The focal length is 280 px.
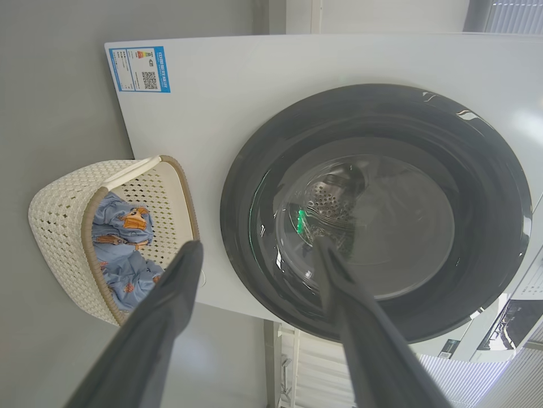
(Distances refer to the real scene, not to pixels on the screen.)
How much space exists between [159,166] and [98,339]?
0.34 m

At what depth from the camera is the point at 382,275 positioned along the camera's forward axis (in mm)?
532

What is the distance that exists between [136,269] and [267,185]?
26.2 cm

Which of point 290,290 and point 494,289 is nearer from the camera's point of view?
point 494,289

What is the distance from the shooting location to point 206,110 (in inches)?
16.55

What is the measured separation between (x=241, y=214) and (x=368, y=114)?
245 mm

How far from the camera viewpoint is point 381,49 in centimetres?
33.8

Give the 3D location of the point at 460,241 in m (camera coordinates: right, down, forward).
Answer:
(0.289, 0.057, 0.434)

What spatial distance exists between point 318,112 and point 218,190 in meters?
0.23

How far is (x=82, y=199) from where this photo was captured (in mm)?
331

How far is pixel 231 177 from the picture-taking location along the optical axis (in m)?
0.44

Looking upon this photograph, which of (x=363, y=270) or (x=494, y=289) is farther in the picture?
(x=363, y=270)

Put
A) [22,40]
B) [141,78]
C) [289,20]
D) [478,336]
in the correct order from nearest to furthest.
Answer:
1. [22,40]
2. [141,78]
3. [478,336]
4. [289,20]

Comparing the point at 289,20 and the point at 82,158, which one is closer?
the point at 82,158

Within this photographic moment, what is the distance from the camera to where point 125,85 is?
0.42 metres

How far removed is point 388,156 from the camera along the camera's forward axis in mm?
411

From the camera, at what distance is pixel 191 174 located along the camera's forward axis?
19.35 inches

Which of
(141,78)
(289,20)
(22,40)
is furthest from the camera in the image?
(289,20)

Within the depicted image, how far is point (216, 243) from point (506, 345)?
23.12 inches

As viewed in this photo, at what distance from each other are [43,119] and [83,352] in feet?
1.28

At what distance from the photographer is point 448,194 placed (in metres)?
0.41

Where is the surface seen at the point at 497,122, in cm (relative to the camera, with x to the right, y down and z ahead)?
(28.2, -10.2, 34.7)

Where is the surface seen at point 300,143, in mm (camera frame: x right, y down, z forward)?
(40, -86, 396)
